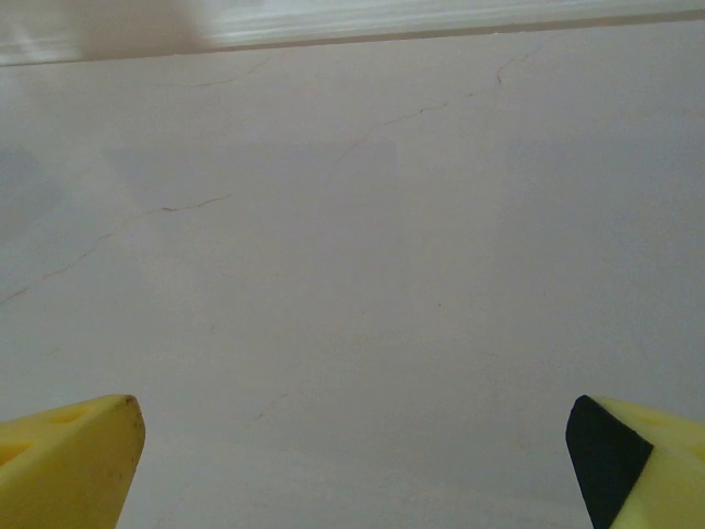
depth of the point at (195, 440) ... 178 mm.
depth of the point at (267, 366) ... 196 mm.
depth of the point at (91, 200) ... 302 mm.
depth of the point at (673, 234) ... 207 mm.
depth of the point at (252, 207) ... 269 mm.
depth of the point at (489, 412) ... 167 mm.
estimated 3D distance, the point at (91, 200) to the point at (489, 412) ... 291 mm.
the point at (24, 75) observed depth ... 480 mm.
